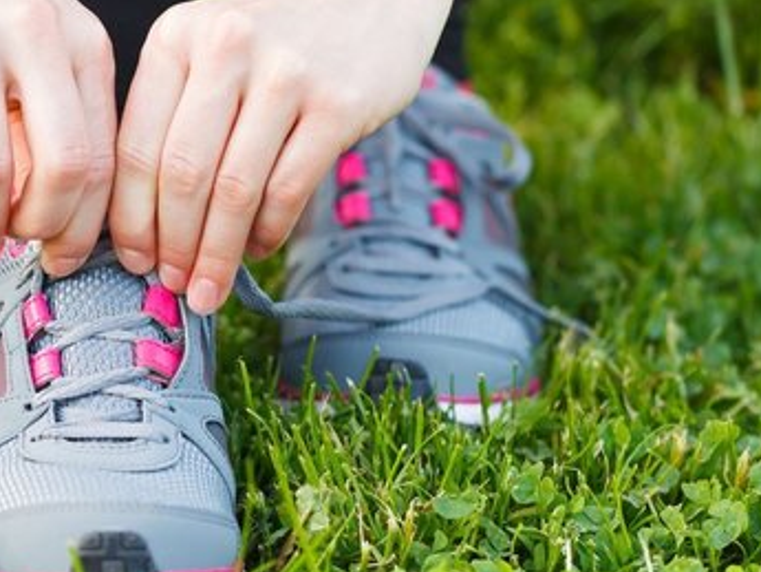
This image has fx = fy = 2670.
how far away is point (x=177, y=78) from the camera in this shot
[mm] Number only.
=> 870
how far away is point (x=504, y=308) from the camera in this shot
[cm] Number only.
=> 106.1
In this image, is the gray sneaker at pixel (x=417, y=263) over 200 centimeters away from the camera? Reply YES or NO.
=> NO
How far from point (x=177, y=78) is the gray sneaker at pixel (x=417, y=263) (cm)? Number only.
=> 22.7
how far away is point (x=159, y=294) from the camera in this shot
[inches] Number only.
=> 37.1
